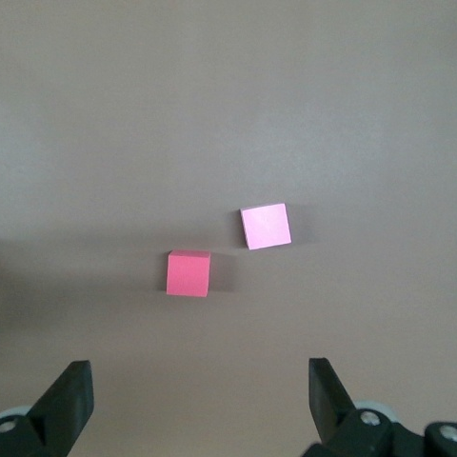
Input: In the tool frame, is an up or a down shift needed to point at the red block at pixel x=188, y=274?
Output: down
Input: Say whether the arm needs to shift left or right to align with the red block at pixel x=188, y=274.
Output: left
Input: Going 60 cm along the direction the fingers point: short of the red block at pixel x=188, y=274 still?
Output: no
